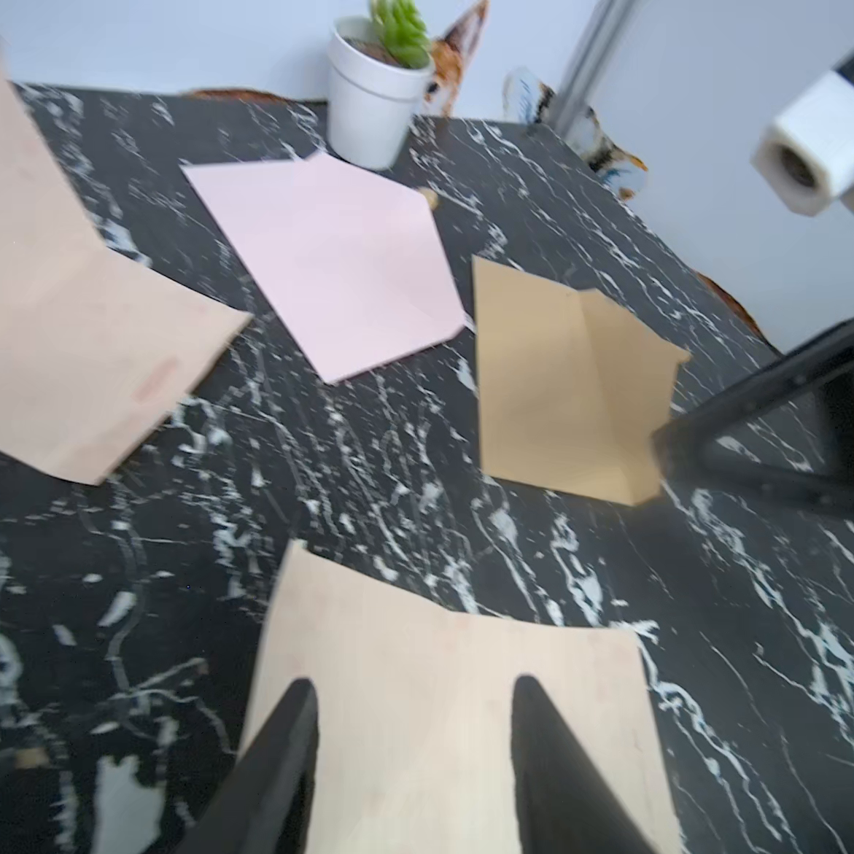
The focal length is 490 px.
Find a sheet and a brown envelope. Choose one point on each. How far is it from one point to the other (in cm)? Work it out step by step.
Sheet: pixel (332, 232), depth ~ 39.3 cm
Brown envelope: pixel (575, 369), depth ~ 39.7 cm
Offset across the image ~ 22.1 cm
Depth offset = 39.7 - 39.3 = 0.4 cm
Distance = sqrt(offset across the image**2 + depth offset**2) = sqrt(22.1**2 + 0.4**2) = 22.1 cm
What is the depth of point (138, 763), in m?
0.185
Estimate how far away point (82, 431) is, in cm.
24.6
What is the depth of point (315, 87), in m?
0.517
